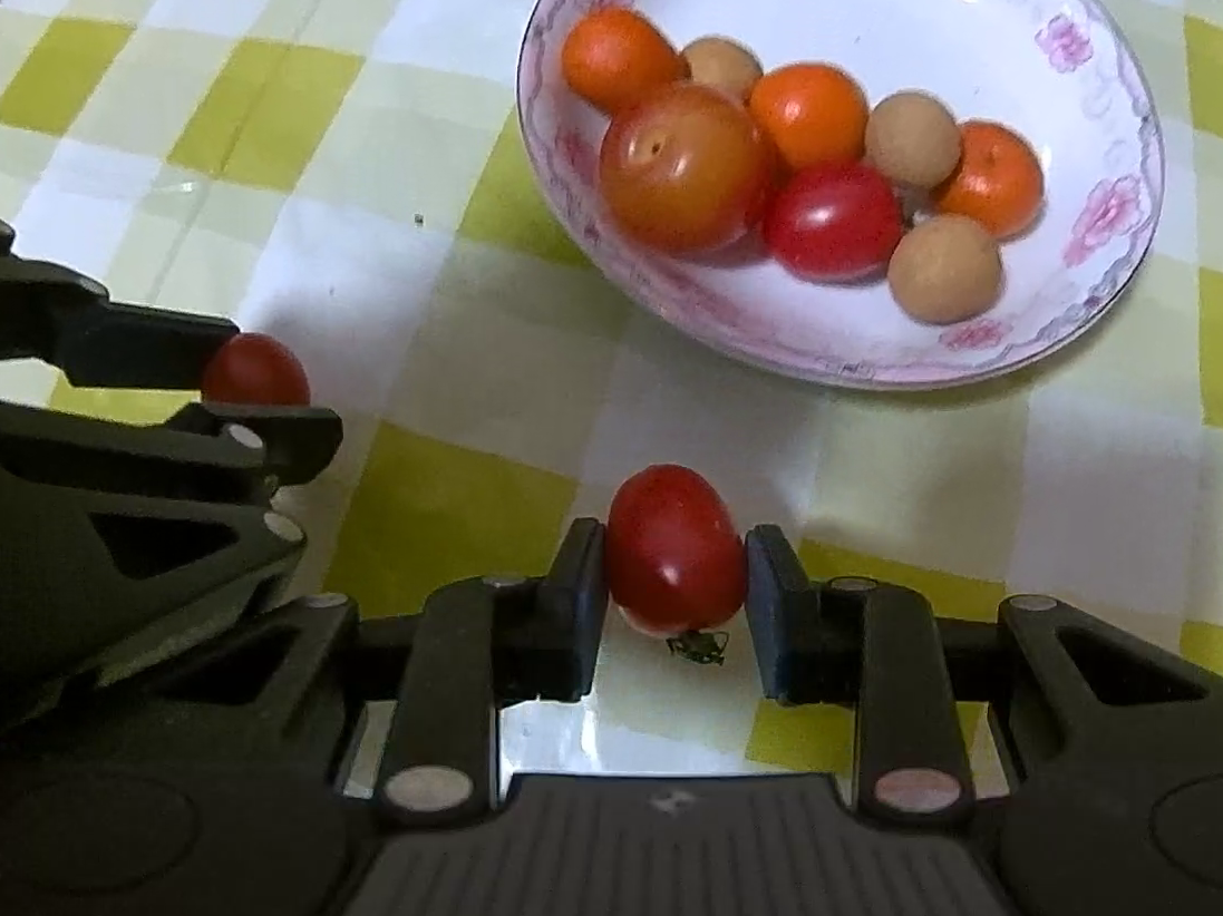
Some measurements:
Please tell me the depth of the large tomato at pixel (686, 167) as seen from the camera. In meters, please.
Approximately 0.186 m.

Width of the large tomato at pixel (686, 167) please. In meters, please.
Approximately 0.040 m.

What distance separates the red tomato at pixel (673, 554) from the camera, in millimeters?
Approximately 135 mm.

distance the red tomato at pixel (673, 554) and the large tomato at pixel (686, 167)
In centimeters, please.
Approximately 9.1 cm.

